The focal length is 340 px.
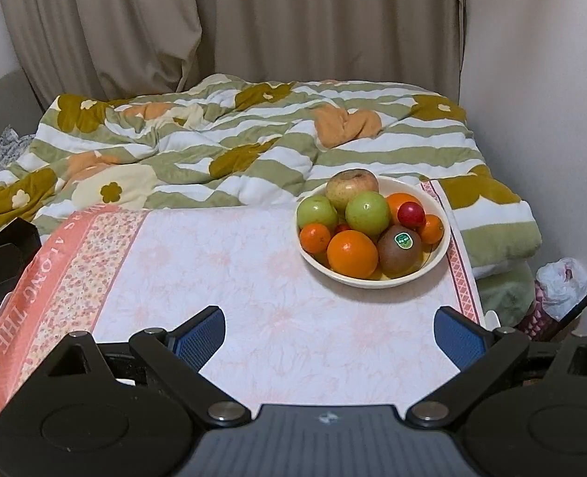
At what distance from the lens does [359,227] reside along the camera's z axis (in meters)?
0.401

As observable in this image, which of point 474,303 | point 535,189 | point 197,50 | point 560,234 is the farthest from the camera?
point 197,50

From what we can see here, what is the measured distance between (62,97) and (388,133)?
1.257 meters

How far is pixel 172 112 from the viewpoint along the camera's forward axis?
1.182 metres

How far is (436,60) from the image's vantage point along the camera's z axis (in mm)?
1317

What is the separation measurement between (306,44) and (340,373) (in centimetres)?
142.0

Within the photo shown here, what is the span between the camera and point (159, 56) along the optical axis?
129.8cm

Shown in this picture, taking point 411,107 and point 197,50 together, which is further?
point 197,50

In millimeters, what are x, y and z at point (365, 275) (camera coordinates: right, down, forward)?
(79, 41, 379)

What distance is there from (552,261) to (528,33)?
65.8 centimetres

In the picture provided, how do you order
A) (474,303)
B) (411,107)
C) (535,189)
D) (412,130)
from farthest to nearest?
(411,107), (412,130), (535,189), (474,303)

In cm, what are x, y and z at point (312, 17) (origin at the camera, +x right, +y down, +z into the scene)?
(6.0, -92.4, 124.9)

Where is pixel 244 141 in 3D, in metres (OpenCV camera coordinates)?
(-0.154, -0.295, 1.032)

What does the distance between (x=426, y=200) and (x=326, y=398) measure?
29.5 centimetres

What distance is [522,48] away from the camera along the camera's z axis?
74.5 cm

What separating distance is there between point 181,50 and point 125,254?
1.119 metres

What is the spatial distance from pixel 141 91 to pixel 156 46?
0.236 m

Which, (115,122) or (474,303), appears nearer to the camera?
(474,303)

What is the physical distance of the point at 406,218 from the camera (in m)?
0.395

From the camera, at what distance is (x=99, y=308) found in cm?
41.3

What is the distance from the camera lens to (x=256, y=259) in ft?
1.476

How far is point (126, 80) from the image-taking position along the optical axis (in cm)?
135.2

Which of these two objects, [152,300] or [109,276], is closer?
[152,300]
